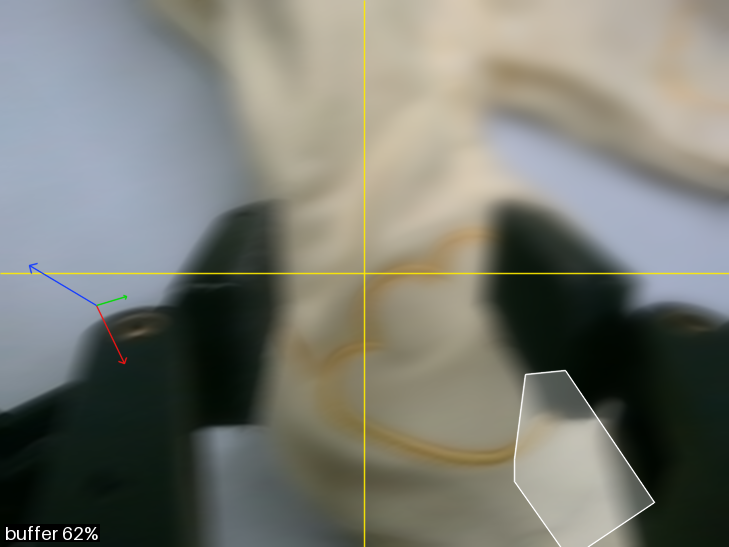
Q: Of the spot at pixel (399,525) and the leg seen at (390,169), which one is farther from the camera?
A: the leg seen at (390,169)
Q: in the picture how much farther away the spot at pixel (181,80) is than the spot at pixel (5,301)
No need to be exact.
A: 45 mm
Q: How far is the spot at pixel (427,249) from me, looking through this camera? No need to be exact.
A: 156 mm
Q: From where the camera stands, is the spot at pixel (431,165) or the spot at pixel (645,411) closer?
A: the spot at pixel (645,411)
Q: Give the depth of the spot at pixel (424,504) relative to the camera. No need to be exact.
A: 125 mm
